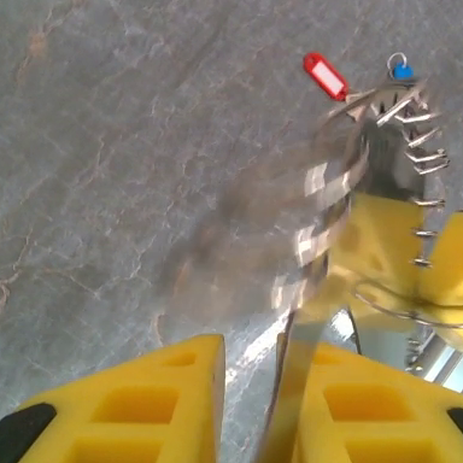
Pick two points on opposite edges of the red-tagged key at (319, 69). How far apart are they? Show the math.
Physical size ≈ 5.0 cm
Edge pixels: (306, 54), (345, 97)
Size in pixels = √((345 - 306)² + (97 - 54)²) = 58 px
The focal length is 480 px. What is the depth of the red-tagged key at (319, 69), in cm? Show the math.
Depth = focal length · physical size / size in pixels = 480 · 5.0 / 58 = 41.4 cm
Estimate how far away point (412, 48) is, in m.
0.465
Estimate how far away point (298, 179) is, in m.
0.377
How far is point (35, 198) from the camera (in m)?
0.290
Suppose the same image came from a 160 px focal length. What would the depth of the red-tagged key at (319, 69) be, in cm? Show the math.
Depth = focal length · physical size / size in pixels = 160 · 5.0 / 58 = 13.8 cm
